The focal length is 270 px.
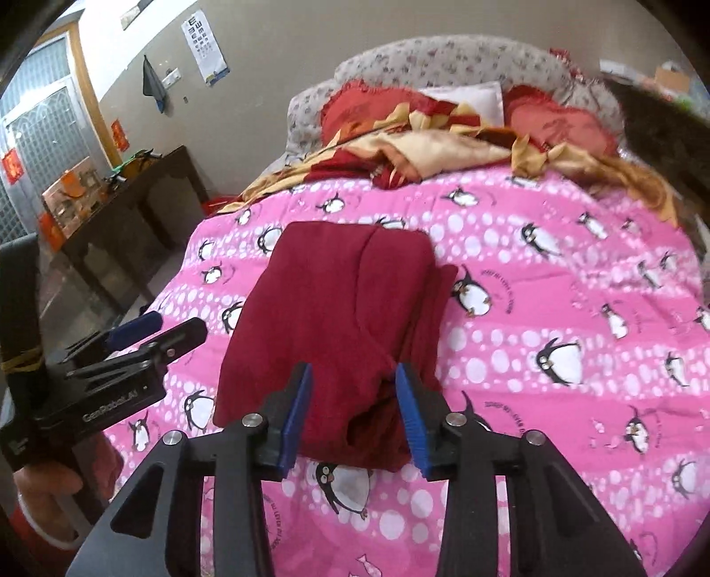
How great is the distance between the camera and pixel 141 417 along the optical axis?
25.8cm

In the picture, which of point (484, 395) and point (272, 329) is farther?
point (272, 329)

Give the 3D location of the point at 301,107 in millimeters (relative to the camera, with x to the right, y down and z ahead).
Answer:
(-209, -728, 845)

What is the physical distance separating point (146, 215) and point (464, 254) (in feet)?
8.591

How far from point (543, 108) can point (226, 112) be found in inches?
60.92

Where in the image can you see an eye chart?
(206, 44)

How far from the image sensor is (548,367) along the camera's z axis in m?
0.195

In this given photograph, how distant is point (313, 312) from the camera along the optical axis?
243 mm

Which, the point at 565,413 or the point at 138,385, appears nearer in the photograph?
the point at 138,385

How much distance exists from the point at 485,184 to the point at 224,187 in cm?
174.6

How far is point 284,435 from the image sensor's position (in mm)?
73

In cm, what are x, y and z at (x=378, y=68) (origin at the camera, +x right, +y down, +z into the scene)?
(8.0, -80.0, 69.7)

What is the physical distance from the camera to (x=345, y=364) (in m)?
0.203

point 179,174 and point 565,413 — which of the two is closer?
point 565,413

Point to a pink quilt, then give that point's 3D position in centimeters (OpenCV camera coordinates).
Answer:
[554, 310], at (19.6, 1.2, 21.8)

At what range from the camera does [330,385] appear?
7.57 inches

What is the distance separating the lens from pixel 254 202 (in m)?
0.495

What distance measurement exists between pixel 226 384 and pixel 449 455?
0.214 m

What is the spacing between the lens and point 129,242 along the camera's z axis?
5.615 ft
